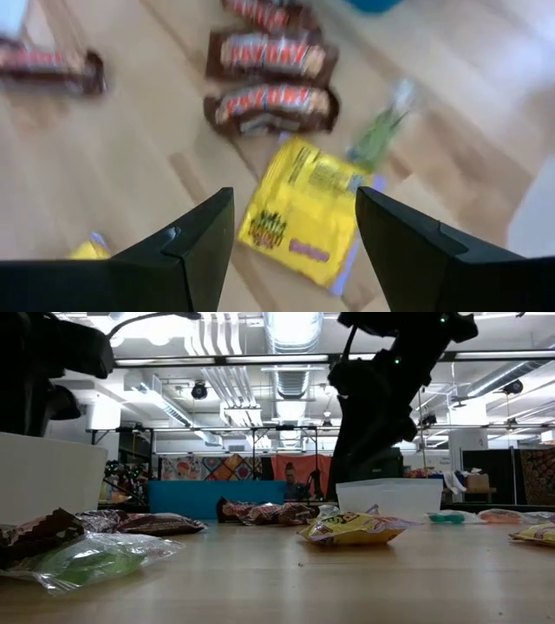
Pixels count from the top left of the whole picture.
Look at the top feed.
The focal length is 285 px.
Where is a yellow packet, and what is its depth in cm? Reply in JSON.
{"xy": [304, 212], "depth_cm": 18.0}
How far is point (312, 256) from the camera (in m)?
0.174
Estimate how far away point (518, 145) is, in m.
0.189
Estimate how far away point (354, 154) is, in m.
0.192
